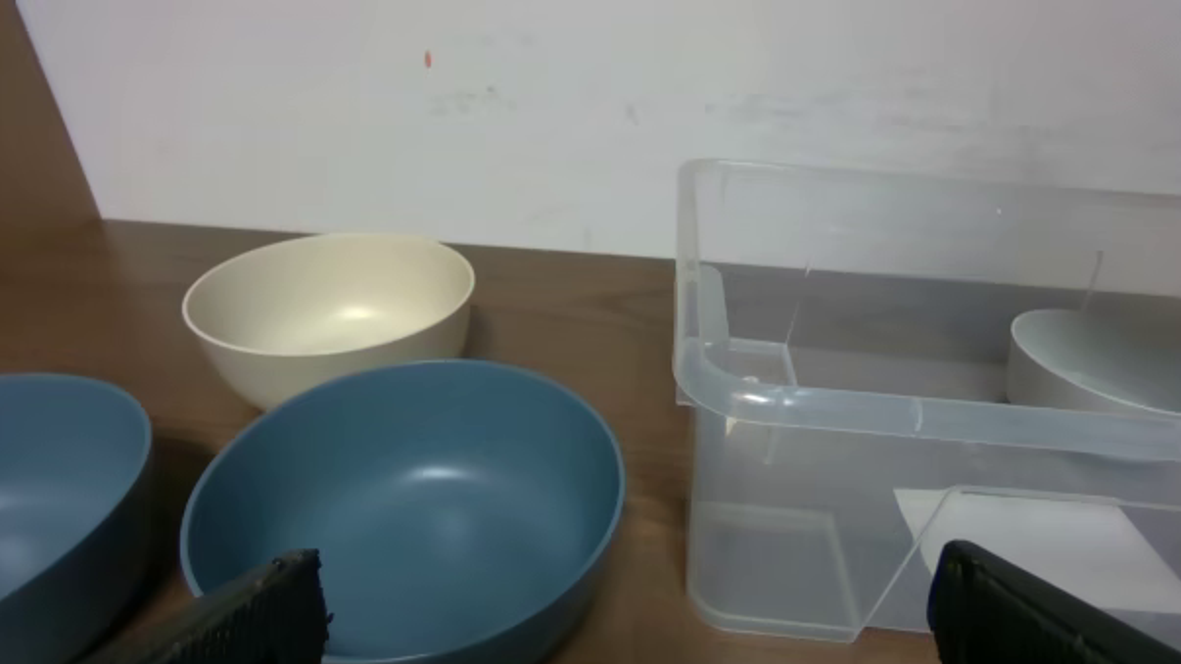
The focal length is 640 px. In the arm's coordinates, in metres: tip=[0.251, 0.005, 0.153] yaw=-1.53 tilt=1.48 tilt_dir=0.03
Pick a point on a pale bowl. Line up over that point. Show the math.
Pale bowl: pixel (1119, 363)
Where the gripper would land: below the image
Error right in the image ≈ 0.315 m
Error up in the image ≈ 0.260 m
Image right, in the arm's axes = (cos(yaw), sin(yaw)) = (cos(-1.53), sin(-1.53)) = (0.041, -0.999)
Image up, in the arm's axes = (-sin(yaw), cos(yaw)) = (0.999, 0.041)
Move = error right × image right + error up × image up = 0.315 × (0.041, -0.999) + 0.260 × (0.999, 0.041) = (0.273, -0.304) m
New position = tip + move = (0.251, 0.005) + (0.273, -0.304) = (0.524, -0.299) m
Length of the move = √(0.273² + (-0.304)²) = 0.409 m
Lined up before the move (within 0.02 m)? 0.409 ≥ 0.02, so no
